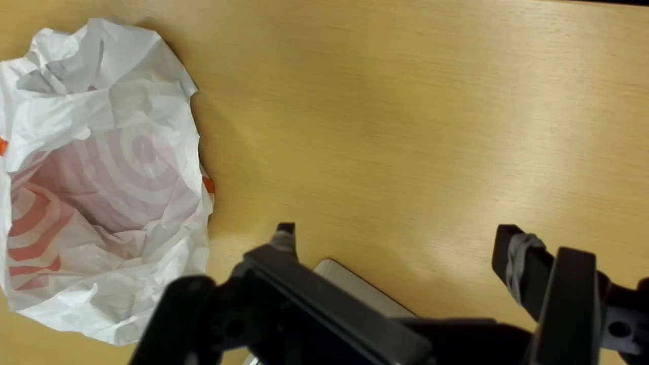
**Question:** Need the camera-distance difference: point (28, 188) minus point (563, 45). Reply in plain English.
**Answer:** Along the optical axis, point (28, 188) is offset behind point (563, 45) by 7.6 inches.

**Question:** From the camera's point of view, which is nearer: point (492, 192) or point (596, 90)? Reply in plain English.
**Answer:** From the camera's viewpoint, the closer of point (492, 192) and point (596, 90) is point (596, 90).

**Question:** Camera distance of point (236, 49)? Reply in plain English.
**Answer:** Looking through the camera, point (236, 49) is about 18.5 inches away.

**Question:** Based on this photo, what's the distance between point (102, 323) and point (236, 49)? Reply in plain English.
**Answer:** Measured in 3D, the distance from point (102, 323) to point (236, 49) is 14.1 inches.

**Question:** How far off is point (102, 323) from whoever took this picture? Reply in plain English.
**Answer:** Point (102, 323) has a depth from the camera of 16.4 inches.

**Question:** Range to point (333, 271)? Reply in plain English.
**Answer:** Point (333, 271) lies at roughly 20.2 inches from the camera.

